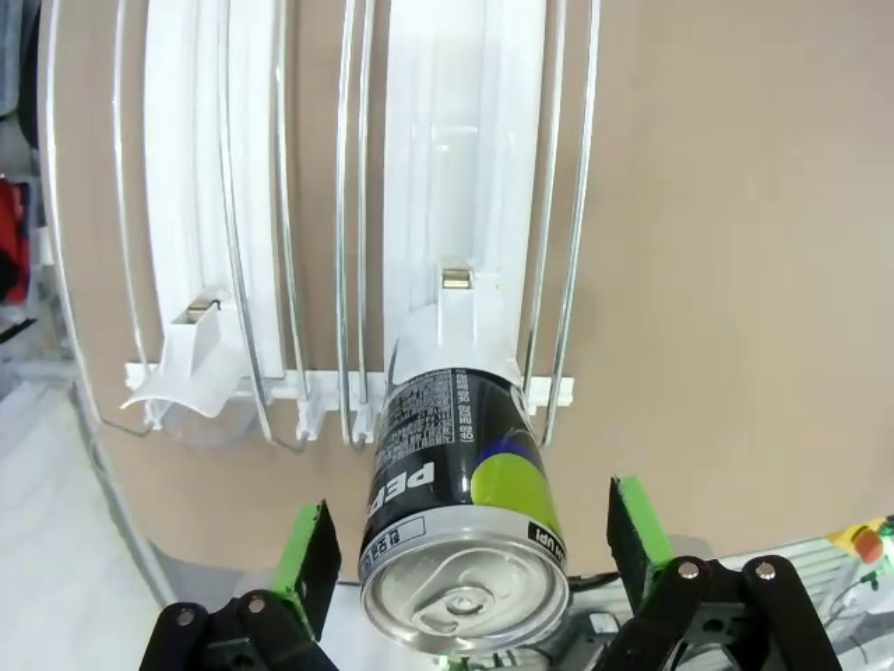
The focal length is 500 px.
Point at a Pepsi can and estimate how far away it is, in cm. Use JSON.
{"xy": [454, 474], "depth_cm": 12.8}
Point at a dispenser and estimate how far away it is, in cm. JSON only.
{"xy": [461, 168], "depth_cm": 20.7}
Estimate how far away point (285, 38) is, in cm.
17.9
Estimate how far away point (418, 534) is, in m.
0.12
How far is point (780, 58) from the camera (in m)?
0.18
